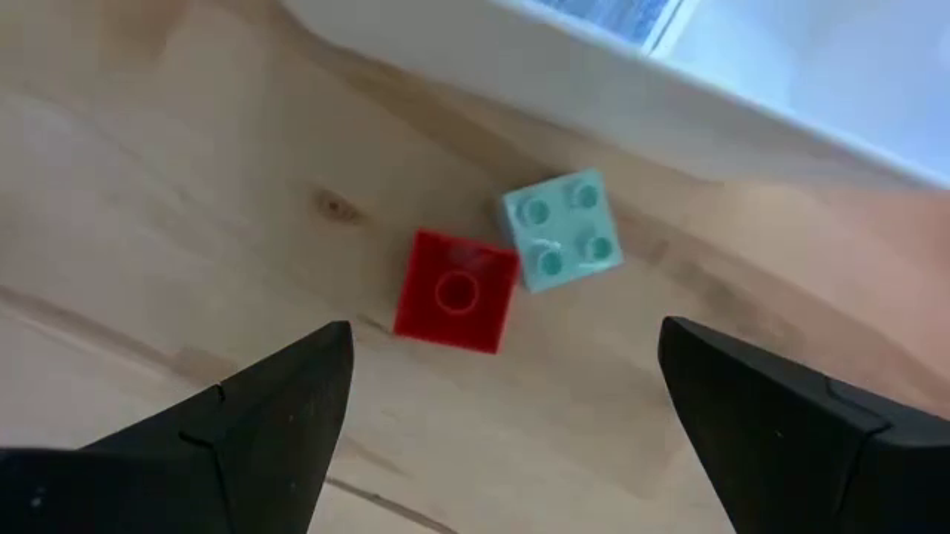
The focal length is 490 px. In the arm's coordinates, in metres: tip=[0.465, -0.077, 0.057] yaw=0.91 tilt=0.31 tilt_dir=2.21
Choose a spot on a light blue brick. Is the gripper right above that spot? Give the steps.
Light blue brick: at (558, 221)
Spot straight below the gripper: (497, 319)
Offset right in the picture ≈ 0.019 m
Offset up in the picture ≈ 0.030 m
Picture right, in the arm's axes = (cos(yaw), sin(yaw)) = (cos(0.91), sin(0.91)) = (0.614, 0.790)
Picture up, in the arm's axes = (-sin(yaw), cos(yaw)) = (-0.790, 0.614)
Move = offset right × picture right + offset up × picture up = 0.019 × (0.614, 0.790) + 0.030 × (-0.790, 0.614) = (-0.012, 0.033) m
Goal = tip + move = (0.465, -0.077) + (-0.012, 0.033) = (0.453, -0.044) m
Length of the move = √((-0.012)² + 0.033²) = 0.035 m
Lined up (within 0.02 m)? 0.035 ≥ 0.02, so no
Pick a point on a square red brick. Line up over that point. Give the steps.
Square red brick: at (463, 272)
Spot straight below the gripper: (497, 319)
Offset right in the picture ≈ -0.010 m
Offset up in the picture ≈ 0.014 m
Picture right, in the arm's axes = (cos(yaw), sin(yaw)) = (cos(0.91), sin(0.91)) = (0.614, 0.790)
Picture up, in the arm's axes = (-sin(yaw), cos(yaw)) = (-0.790, 0.614)
Move = offset right × picture right + offset up × picture up = -0.010 × (0.614, 0.790) + 0.014 × (-0.790, 0.614) = (-0.017, 0.001) m
Goal = tip + move = (0.465, -0.077) + (-0.017, 0.001) = (0.448, -0.076) m
Length of the move = √((-0.017)² + 0.001²) = 0.017 m
Lined up before the move (within 0.02 m)? 0.017 < 0.02, so yes
